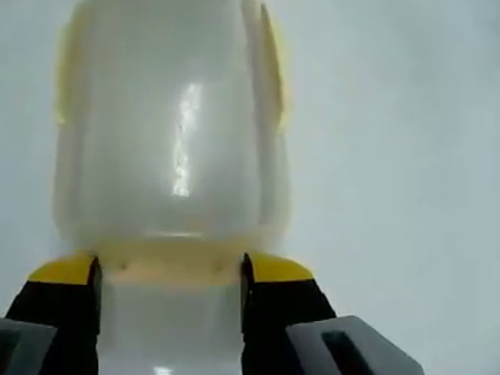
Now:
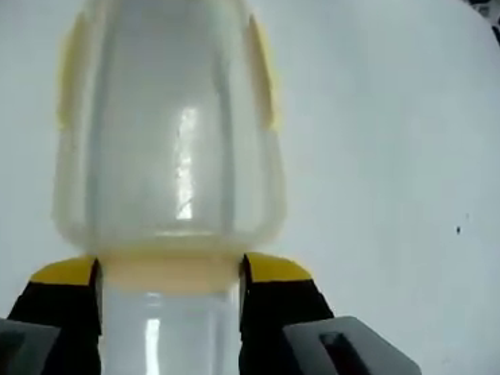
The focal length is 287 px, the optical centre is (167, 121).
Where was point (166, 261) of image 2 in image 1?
moved
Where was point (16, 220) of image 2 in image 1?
out of view
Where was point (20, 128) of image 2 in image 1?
out of view
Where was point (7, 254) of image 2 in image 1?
out of view
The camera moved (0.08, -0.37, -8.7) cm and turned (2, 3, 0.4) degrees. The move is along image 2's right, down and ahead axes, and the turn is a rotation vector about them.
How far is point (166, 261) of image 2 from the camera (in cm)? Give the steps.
Same point in image 1: it moved, so can't triangulate
Depth ≈ 11.0 cm
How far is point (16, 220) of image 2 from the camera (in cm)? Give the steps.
Same point in image 1: out of view, so can't triangulate
Depth ≈ 19.8 cm
